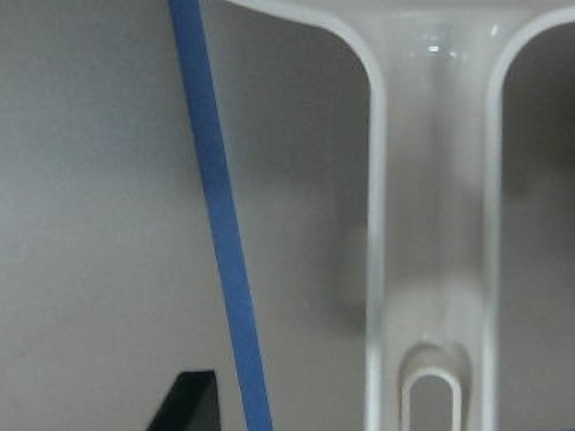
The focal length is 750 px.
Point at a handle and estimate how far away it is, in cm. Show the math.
Location: (434, 68)
Edge pixels: (368, 298), (496, 301)
Size in the image = √((496 − 368)² + (301 − 298)²) = 128 px
Actual size ≈ 3.0 cm
Distance from the camera = focal length × actual size ÷ size in the image = 750 × 3.0 ÷ 128 = 17.6 cm
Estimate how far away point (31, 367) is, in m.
0.275
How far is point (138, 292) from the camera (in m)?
0.264
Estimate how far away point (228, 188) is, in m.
0.251
